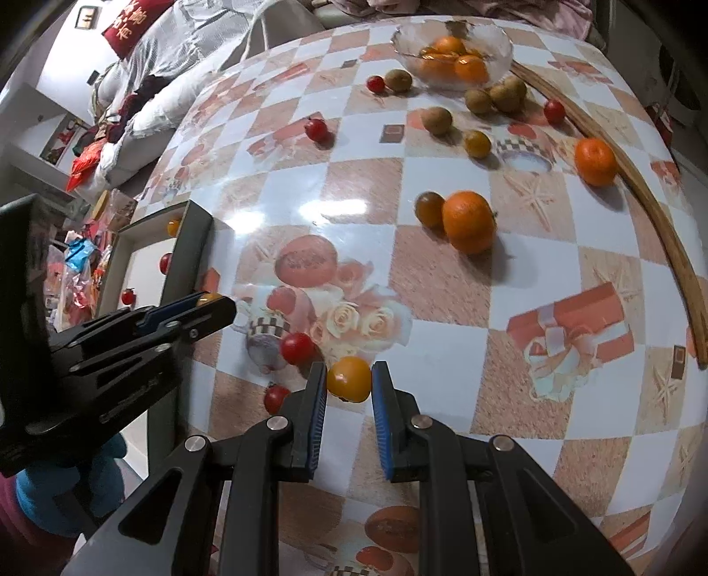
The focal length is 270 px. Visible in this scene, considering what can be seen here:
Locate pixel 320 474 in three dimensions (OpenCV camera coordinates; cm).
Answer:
(-1.9, 11.7, 15.9)

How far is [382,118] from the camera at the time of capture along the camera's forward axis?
8.27 inches

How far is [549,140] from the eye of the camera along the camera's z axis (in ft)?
0.496

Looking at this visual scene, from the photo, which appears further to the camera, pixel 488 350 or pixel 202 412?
pixel 202 412

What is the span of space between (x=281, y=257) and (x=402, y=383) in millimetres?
130

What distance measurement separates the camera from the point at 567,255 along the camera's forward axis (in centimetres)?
13.5

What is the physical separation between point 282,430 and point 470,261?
14.5cm

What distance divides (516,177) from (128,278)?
1.534 feet

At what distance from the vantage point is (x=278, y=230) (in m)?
0.216

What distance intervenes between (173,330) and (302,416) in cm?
8.4

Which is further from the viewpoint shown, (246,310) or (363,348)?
(246,310)

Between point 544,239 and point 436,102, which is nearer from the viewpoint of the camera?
point 544,239

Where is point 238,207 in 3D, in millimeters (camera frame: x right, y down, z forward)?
(-107, -93, 242)

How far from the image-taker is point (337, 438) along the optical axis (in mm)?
162

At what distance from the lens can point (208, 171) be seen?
0.284 metres

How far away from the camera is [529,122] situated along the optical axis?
160mm

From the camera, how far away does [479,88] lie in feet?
0.564
